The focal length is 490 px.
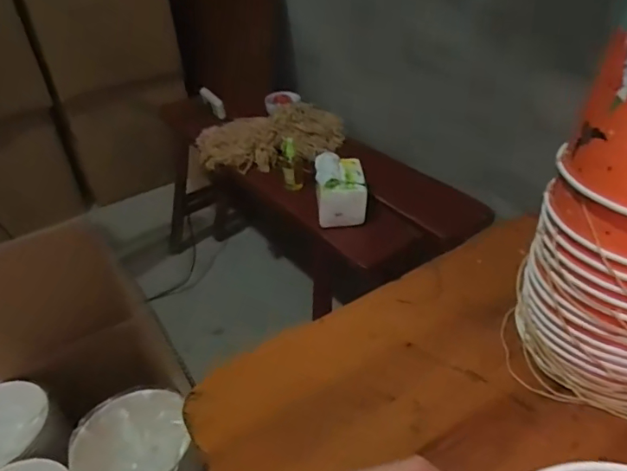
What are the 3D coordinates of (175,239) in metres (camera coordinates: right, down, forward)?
(-0.445, 0.012, 1.592)

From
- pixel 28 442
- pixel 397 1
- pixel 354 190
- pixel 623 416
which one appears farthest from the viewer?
pixel 397 1

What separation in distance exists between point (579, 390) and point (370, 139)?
0.969m

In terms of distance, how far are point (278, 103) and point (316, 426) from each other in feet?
3.569

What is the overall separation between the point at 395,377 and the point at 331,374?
0.202 ft

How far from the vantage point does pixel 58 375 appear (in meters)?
0.838

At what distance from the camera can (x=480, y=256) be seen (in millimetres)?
594

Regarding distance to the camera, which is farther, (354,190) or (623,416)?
(354,190)

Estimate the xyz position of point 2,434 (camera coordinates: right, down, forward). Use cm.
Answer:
(-45.7, 29.1, 73.1)

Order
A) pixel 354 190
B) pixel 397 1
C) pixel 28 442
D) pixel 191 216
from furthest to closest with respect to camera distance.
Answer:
pixel 191 216
pixel 397 1
pixel 354 190
pixel 28 442

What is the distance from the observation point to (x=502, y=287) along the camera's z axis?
0.544m

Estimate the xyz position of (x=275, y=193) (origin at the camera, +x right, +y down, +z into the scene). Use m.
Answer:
(-0.095, -0.105, 1.233)

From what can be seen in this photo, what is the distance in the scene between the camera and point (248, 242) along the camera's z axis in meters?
1.759

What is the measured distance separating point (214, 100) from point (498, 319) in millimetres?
1161

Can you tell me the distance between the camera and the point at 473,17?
1.012 m

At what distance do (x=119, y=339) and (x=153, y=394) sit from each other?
20.2 cm

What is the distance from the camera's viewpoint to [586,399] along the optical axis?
16.76 inches

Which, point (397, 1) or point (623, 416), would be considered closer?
point (623, 416)

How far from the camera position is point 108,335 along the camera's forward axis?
89.7 centimetres

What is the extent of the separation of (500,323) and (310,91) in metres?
1.427

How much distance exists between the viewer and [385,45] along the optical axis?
118.0 centimetres

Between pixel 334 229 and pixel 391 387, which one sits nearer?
pixel 391 387

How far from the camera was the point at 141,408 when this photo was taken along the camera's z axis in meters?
0.729
